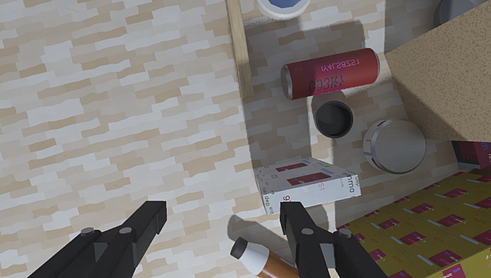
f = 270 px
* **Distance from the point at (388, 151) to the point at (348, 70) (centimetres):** 13.5
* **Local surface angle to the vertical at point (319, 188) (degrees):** 90
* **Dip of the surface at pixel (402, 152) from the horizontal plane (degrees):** 0
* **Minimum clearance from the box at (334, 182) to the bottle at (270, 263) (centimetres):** 8.4
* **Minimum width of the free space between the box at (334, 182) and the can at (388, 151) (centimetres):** 8.4
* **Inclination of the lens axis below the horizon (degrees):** 88
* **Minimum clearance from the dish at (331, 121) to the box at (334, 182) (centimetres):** 3.8
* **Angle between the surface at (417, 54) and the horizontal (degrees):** 90
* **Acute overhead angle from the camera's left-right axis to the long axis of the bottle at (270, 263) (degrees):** 32
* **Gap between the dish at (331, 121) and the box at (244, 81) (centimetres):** 9.9
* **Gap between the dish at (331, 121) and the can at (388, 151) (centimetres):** 3.1
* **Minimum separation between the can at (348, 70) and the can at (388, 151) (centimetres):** 5.9
